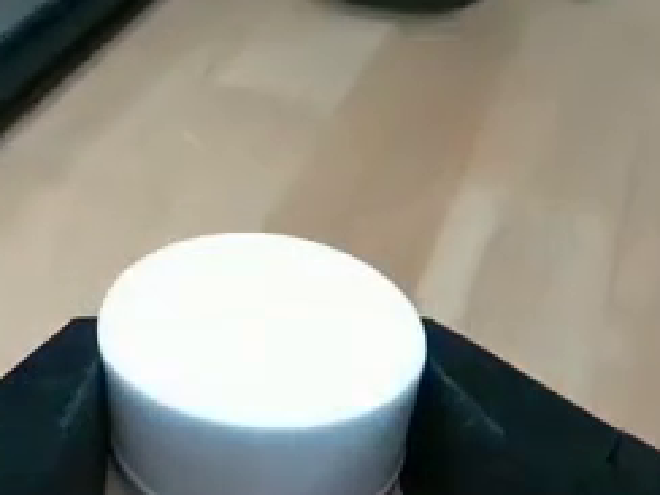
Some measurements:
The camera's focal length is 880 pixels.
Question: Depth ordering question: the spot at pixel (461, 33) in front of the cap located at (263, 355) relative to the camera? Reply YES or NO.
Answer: NO

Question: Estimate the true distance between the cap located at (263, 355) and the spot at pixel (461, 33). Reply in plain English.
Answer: Straight line: 28.7 centimetres.

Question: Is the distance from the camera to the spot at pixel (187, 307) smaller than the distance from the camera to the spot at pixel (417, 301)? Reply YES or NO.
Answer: YES

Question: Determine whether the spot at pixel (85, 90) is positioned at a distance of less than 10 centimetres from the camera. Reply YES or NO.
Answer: NO

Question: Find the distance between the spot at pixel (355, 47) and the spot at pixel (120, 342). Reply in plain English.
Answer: The distance is about 26.7 centimetres.

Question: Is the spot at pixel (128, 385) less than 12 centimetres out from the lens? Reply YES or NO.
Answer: YES

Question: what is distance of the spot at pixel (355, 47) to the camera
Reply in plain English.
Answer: Roughly 34.1 centimetres from the viewpoint.

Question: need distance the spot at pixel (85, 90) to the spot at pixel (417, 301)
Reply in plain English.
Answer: The distance is about 14.5 centimetres.

